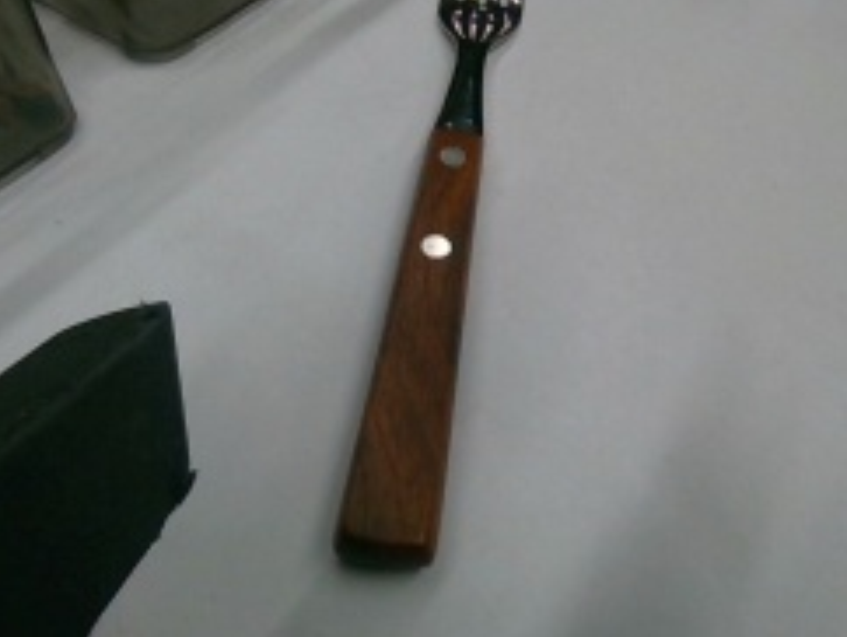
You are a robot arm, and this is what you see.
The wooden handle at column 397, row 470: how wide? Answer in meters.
0.014 meters
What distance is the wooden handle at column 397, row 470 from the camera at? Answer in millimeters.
128 millimeters
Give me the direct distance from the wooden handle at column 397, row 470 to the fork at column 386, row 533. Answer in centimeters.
1.1 centimeters
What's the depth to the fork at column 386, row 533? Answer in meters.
0.121 meters
